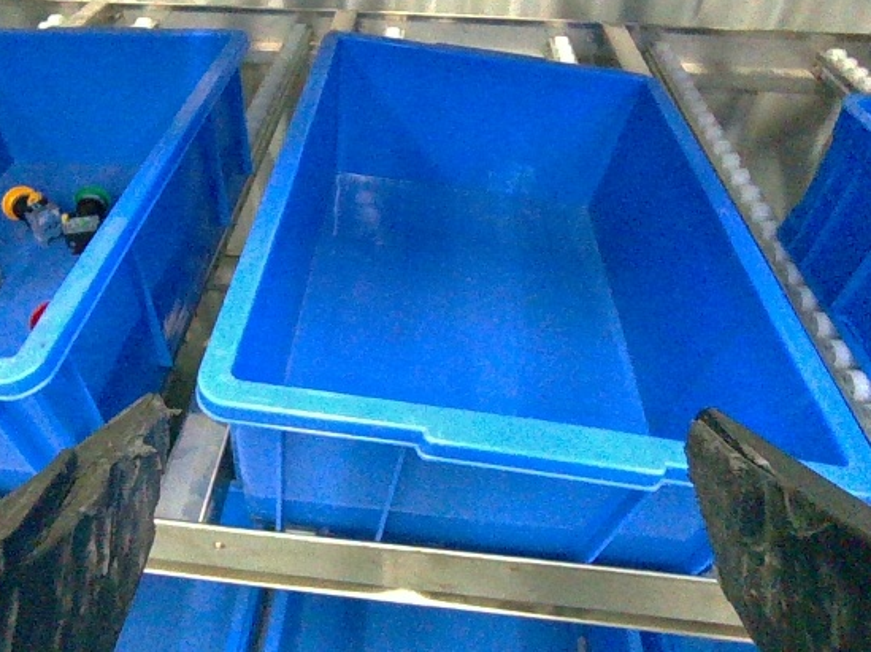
How much does the wrist need to advance for the fingertips to be even with the bin near x=111, y=303?
(1) 0.268 metres
(2) 0.454 metres
(3) 0.159 metres
(4) 0.094 metres
=> (1)
Should the hand be moved left or right to match up with the bin near x=111, y=303?
(1) left
(2) right
=> (1)
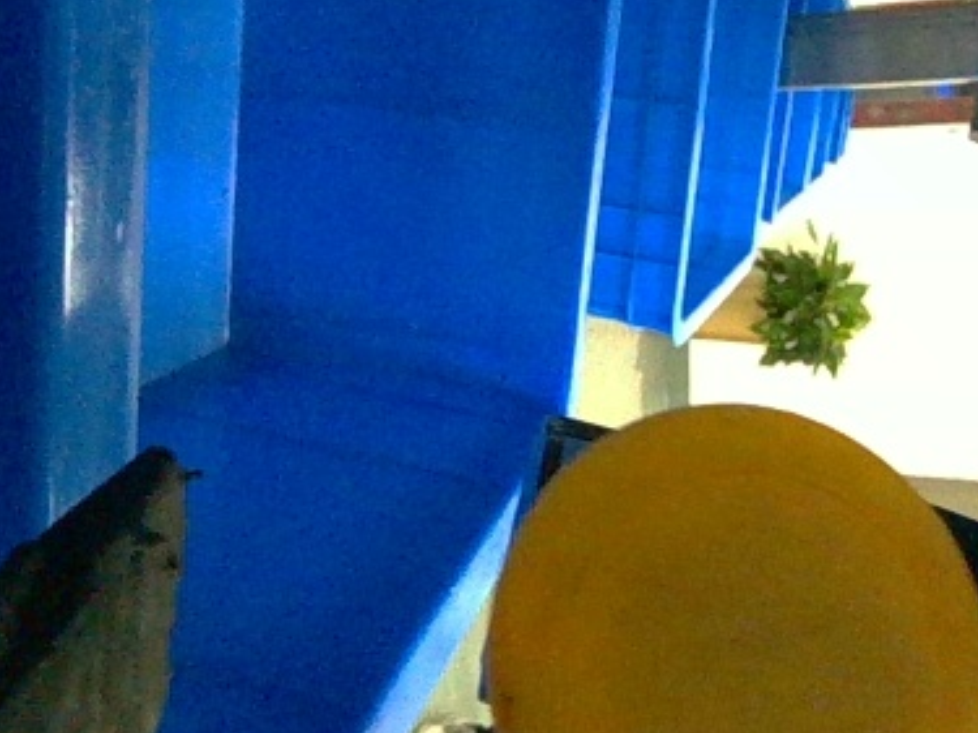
Should the hand be moved left or right to match up with the yellow cap near x=739, y=643?
(1) left
(2) right
=> (2)
